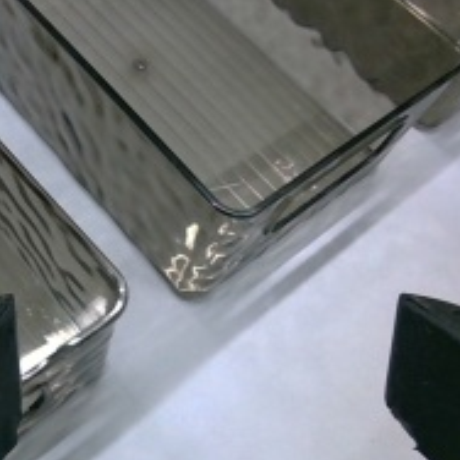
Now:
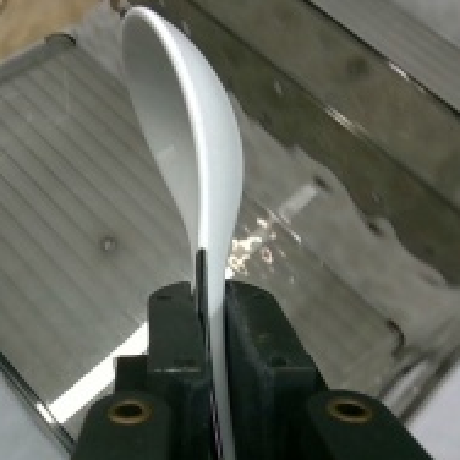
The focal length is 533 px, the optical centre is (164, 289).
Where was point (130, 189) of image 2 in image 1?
[159, 30]
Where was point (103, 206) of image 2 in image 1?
[136, 40]
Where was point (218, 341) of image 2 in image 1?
out of view
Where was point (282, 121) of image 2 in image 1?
out of view
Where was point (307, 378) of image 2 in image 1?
on the gripper
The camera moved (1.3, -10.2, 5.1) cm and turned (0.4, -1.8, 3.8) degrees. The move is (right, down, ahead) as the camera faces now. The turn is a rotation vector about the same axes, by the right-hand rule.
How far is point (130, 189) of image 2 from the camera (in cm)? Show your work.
Same point in image 1: (159, 30)
Lens distortion: small
With the camera's turn undone = (159, 30) rotated by (-0.4, 1.8, -3.8) degrees = (159, 35)
Shift in y = 35 - 189 = -154 px
Pixels from centre = 35 - 289 = -254 px
Depth = (focal length * move down - pixels from centre * move ahead) / shift = (533 * (-10.2) - (-254) * 5.1) / (-154) = (-5436.6 - (-1295.4)) / (-154) = -4141.2 / (-154) = 26.9 cm
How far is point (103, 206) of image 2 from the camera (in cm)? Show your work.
Same point in image 1: (136, 40)
Lens distortion: small
With the camera's turn undone = (136, 40) rotated by (-0.4, 1.8, -3.8) degrees = (137, 47)
Shift in y = 47 - 206 = -159 px
Pixels from centre = 47 - 289 = -242 px
Depth = (focal length * move down - pixels from centre * move ahead) / shift = (533 * (-10.2) - (-242) * 5.1) / (-159) = (-5436.6 - (-1234.2)) / (-159) = -4202.4 / (-159) = 26.4 cm
